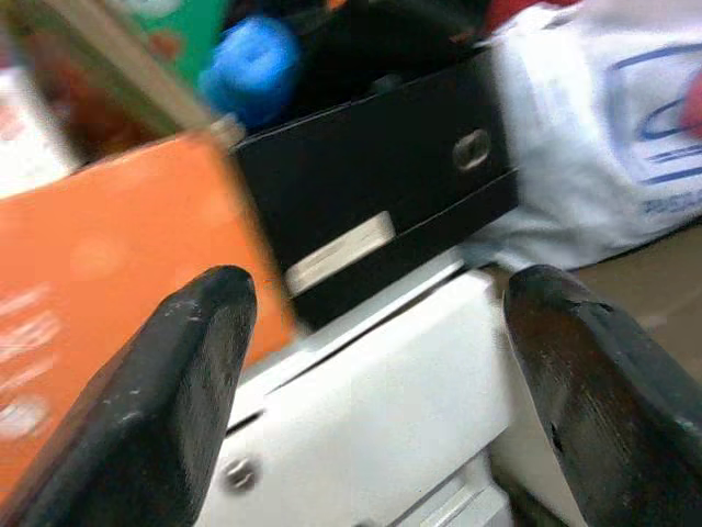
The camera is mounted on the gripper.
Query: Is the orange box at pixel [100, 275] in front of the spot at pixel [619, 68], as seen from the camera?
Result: yes
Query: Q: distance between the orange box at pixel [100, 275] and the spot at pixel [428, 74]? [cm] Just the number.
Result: 20.9
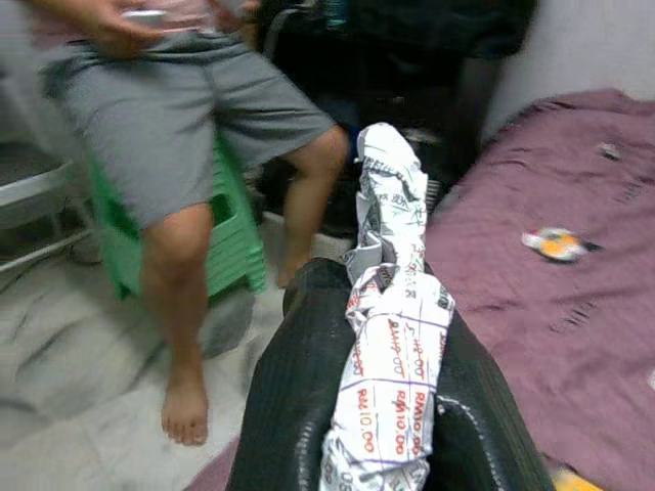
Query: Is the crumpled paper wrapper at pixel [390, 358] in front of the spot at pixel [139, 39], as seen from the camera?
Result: yes
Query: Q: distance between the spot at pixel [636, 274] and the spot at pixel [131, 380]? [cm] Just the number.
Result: 102.1
